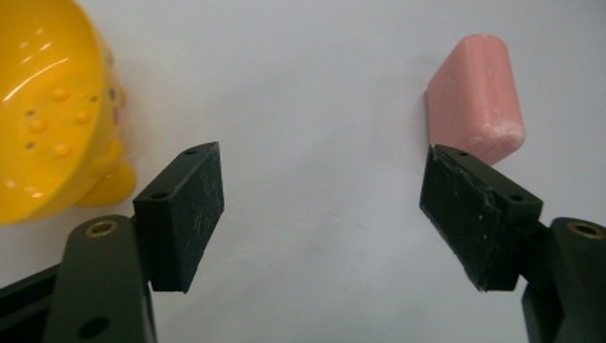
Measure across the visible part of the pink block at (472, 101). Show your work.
Physical span ≈ 5.3 cm
Endpoints: (427, 112), (516, 92)
Apparent span = √((516 − 427)² + (112 − 92)²) = 91 px
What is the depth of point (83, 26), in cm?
16.1
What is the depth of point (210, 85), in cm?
21.1
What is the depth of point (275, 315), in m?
0.156
